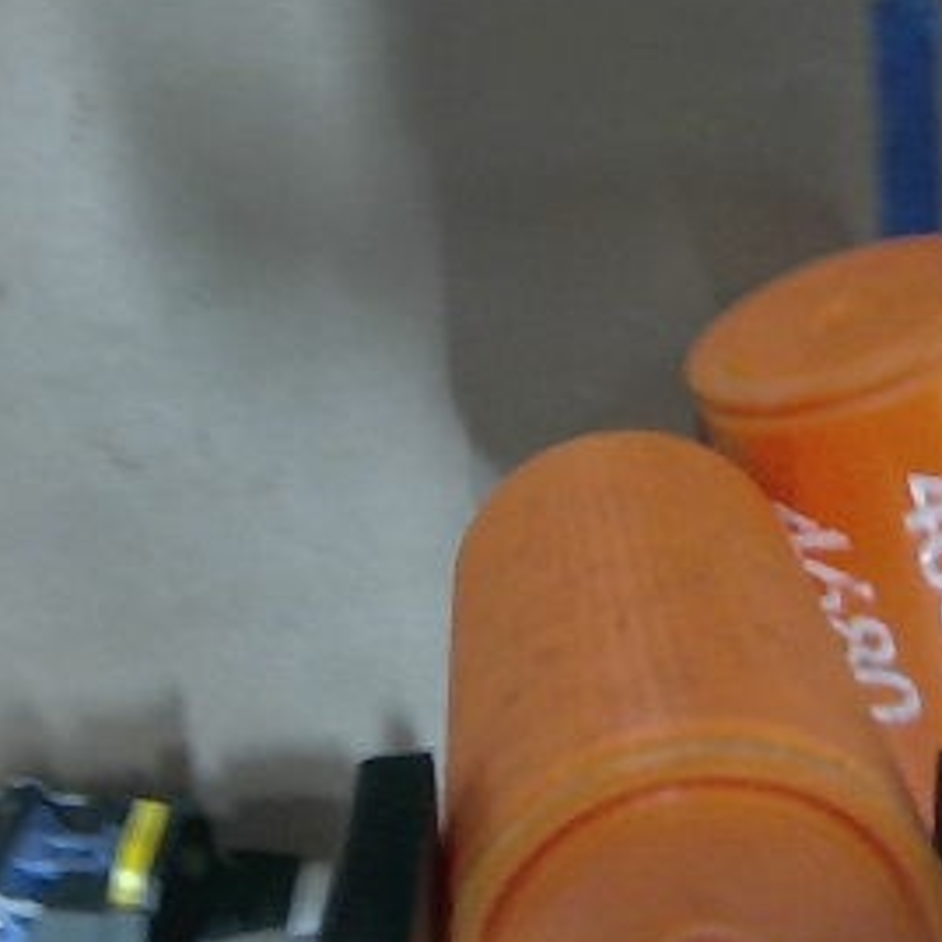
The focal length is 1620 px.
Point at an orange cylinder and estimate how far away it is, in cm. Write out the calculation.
Position in the image: (691, 863)
Opposite edges: (449, 766), (891, 766)
Apparent size = 891 - 449 = 442 px
True size ≈ 3.9 cm
Distance from the camera = focal length * true size / apparent size = 1620 * 3.9 / 442 = 14.3 cm
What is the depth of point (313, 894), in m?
0.245
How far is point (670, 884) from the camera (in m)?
0.133
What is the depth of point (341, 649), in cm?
25.1
